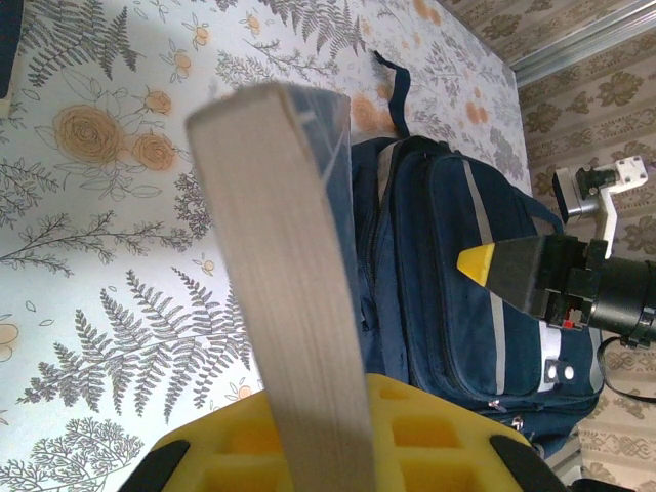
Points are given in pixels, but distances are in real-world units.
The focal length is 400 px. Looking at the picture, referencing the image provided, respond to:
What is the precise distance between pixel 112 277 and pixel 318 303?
24.6cm

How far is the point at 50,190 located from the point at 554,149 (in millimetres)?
869

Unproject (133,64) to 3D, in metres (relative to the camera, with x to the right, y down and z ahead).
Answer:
(-0.142, -0.132, 0.285)

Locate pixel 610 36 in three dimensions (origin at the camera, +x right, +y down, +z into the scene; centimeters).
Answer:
(52.7, -39.7, 74.7)

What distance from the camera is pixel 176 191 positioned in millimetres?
291

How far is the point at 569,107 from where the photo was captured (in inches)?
31.64

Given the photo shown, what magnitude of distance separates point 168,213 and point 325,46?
0.875 ft

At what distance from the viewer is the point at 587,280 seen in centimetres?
27.3

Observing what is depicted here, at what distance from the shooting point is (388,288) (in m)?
0.315

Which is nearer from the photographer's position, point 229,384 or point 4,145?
point 4,145

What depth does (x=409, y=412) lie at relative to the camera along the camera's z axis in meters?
0.071

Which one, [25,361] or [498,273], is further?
[498,273]

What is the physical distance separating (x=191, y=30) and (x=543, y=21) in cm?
71.4

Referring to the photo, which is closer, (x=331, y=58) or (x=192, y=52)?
(x=192, y=52)

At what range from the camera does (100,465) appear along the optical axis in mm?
231

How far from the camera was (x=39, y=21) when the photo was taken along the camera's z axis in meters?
0.249

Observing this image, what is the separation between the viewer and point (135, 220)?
268 mm

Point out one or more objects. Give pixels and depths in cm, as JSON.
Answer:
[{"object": "bag", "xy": [441, 267], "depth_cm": 32.3}]
